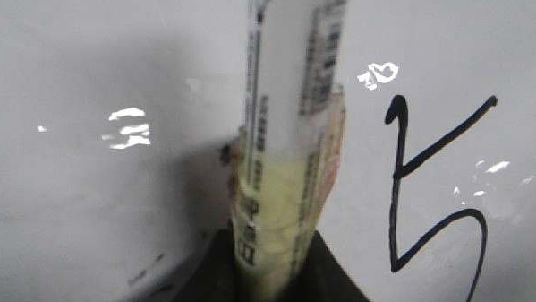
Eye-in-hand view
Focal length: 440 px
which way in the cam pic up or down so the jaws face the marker Up
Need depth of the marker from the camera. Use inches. Around 2.9 in
